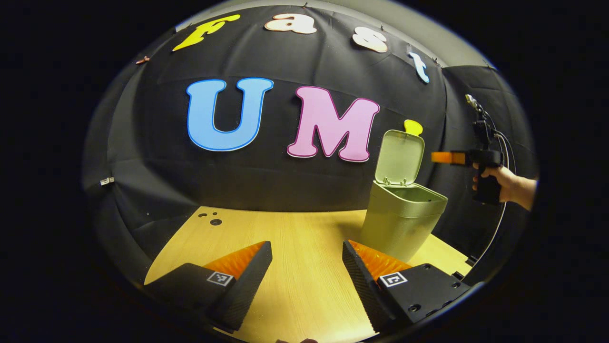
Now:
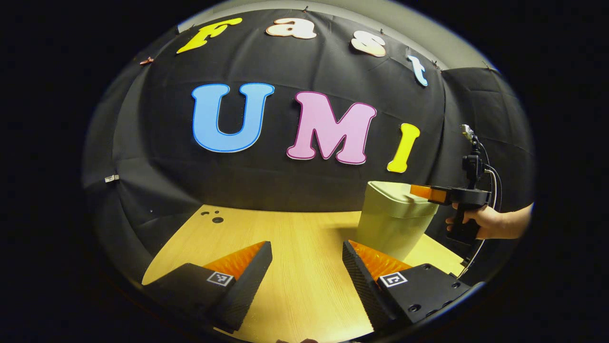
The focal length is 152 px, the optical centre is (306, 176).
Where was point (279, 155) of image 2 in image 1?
[278, 153]
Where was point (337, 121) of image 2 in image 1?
[339, 117]
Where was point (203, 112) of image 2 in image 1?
[199, 109]
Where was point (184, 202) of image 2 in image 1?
[181, 204]
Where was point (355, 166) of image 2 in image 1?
[358, 164]
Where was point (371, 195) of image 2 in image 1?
[377, 193]
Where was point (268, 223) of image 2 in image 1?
[268, 223]
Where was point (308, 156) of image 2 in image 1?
[310, 153]
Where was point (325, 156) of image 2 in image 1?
[327, 154]
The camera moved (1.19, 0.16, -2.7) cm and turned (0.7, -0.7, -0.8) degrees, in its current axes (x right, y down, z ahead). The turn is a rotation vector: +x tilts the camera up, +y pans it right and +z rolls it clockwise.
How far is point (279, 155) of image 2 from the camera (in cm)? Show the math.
Same point in image 1: (278, 153)
Lens distortion: small
With the camera's turn undone = (278, 153) rotated by (-0.7, 0.7, 0.8) degrees = (280, 155)
Parallax in x = 280 − 279 = 1 px, too small to triangulate
Estimated depth ≈ 56.5 cm
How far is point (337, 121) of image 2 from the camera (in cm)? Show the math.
Same point in image 1: (339, 117)
Lens distortion: too large to triangulate
Estimated depth ≈ 53.0 cm
